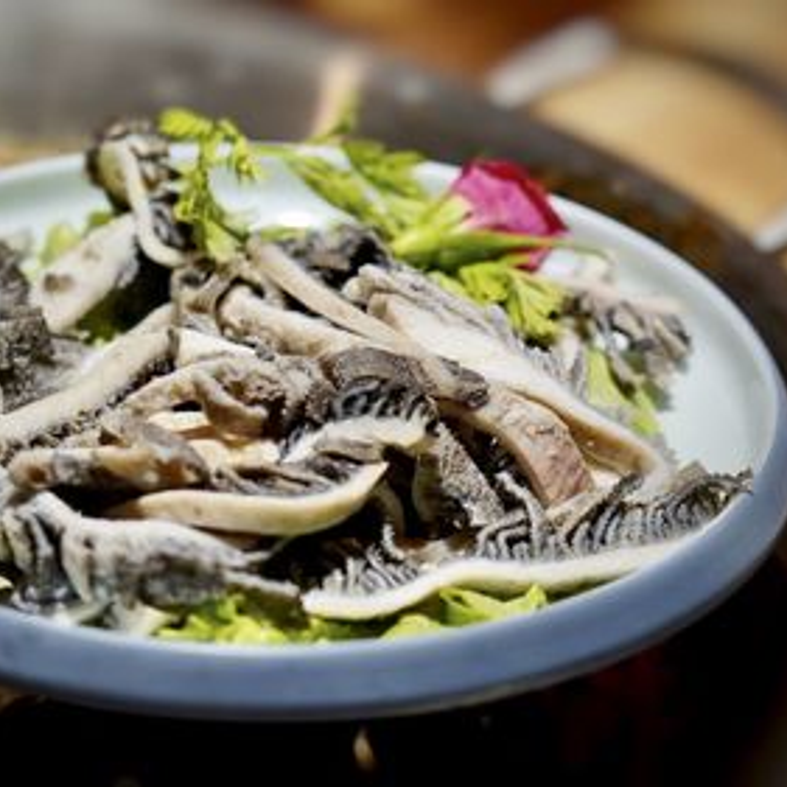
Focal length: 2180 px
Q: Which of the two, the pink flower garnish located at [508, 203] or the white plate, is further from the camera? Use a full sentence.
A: Ranking the pink flower garnish located at [508, 203] and the white plate by depth, the farther comes out as the pink flower garnish.
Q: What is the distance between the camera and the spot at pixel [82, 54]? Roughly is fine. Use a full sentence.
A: The depth of the spot at pixel [82, 54] is 746 millimeters.
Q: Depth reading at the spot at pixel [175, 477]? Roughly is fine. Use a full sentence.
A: The spot at pixel [175, 477] appears at a camera distance of 428 millimeters.
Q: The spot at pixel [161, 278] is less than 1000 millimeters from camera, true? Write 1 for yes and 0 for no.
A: 1
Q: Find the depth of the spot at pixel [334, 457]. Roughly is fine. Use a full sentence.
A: Looking through the camera, the spot at pixel [334, 457] is about 432 millimeters away.
